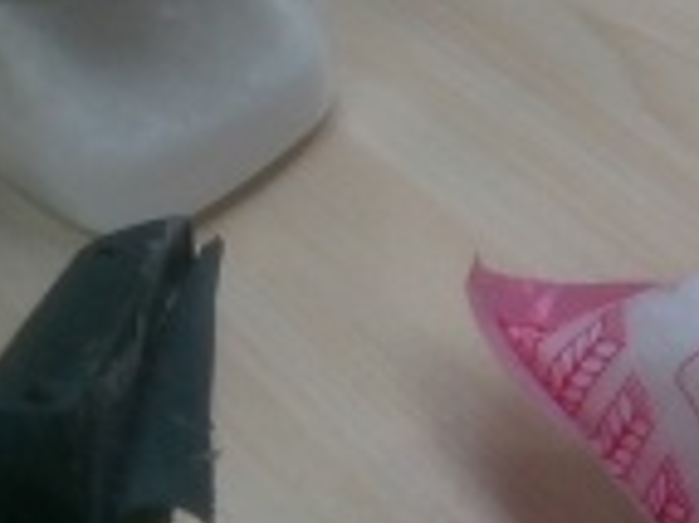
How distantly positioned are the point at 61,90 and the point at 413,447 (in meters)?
0.093

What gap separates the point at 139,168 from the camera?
0.695 feet

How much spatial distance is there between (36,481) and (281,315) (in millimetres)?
144

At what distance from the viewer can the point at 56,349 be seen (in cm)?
7.6

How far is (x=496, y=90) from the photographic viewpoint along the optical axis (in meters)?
0.248

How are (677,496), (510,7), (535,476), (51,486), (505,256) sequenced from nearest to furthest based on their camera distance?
(51,486) < (677,496) < (535,476) < (505,256) < (510,7)

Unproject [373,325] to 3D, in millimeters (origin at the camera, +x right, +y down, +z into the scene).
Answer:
(5, 12, 209)

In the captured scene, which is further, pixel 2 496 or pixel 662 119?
pixel 662 119

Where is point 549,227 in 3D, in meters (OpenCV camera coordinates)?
(0.042, -0.007, 0.220)

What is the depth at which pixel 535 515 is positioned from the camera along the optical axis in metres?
0.181

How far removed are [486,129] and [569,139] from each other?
19 millimetres

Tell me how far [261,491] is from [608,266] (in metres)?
0.081

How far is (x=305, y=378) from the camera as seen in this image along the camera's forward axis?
0.202 m

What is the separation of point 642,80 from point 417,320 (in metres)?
0.085

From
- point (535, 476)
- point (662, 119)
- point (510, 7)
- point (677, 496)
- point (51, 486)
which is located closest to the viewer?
point (51, 486)

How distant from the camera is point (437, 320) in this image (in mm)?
208

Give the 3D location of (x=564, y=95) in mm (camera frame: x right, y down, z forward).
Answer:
(50, -39, 245)

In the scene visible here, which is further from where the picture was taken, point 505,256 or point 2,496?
point 505,256

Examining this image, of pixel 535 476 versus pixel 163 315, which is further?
pixel 535 476

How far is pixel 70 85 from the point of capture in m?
0.200

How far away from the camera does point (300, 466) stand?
191 millimetres

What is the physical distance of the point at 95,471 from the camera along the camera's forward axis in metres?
0.070

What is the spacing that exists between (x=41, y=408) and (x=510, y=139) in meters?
0.181
